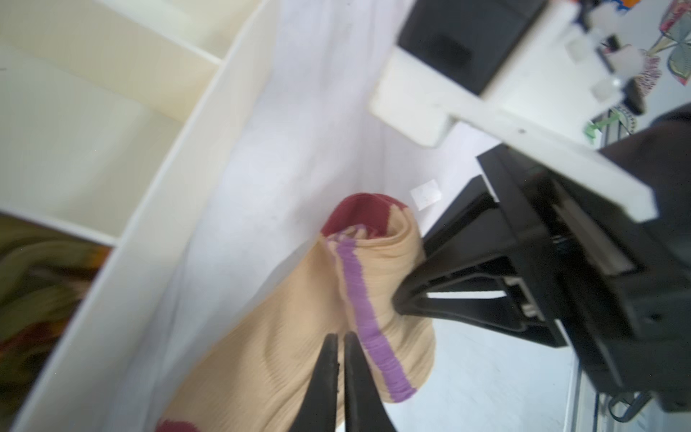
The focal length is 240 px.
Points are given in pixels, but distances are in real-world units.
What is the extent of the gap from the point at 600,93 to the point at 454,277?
3.17 inches

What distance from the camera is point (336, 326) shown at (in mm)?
154

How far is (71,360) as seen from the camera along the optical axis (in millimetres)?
65

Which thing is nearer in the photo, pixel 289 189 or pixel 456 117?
pixel 456 117

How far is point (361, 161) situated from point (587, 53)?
13.5 centimetres

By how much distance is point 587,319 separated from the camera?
0.261 feet

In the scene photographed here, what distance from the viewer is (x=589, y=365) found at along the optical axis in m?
0.088

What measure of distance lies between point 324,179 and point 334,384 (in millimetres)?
127

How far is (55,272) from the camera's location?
0.239ft

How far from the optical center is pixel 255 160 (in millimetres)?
161

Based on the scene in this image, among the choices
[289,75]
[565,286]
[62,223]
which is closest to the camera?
[62,223]

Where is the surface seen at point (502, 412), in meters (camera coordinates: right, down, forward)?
(0.127, 0.150, 0.192)

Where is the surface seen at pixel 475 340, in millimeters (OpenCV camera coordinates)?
(109, 100, 197)

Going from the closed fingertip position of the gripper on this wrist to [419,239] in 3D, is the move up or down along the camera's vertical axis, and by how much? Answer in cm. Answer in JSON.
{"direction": "up", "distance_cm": 3.6}

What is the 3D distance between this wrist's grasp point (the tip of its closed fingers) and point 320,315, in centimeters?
6.1

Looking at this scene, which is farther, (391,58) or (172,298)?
(172,298)

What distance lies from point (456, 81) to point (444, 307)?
0.108 meters

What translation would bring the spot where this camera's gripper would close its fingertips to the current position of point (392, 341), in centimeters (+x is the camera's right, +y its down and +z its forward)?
(2.7, 1.5, 3.6)

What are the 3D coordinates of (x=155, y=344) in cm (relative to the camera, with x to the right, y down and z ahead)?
(-9.4, 6.3, 12.1)

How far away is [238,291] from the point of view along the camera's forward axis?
140mm

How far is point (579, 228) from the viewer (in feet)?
0.264

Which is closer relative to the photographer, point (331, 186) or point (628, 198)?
point (628, 198)

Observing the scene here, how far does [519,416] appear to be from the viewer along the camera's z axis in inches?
7.77

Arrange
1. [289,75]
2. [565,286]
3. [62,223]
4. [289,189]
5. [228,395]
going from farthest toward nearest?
[289,75] → [289,189] → [228,395] → [565,286] → [62,223]

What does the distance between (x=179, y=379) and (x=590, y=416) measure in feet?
1.143

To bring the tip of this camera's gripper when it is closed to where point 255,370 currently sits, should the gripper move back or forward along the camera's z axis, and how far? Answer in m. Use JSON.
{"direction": "forward", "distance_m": 0.034}

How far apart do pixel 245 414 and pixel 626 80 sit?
19.6cm
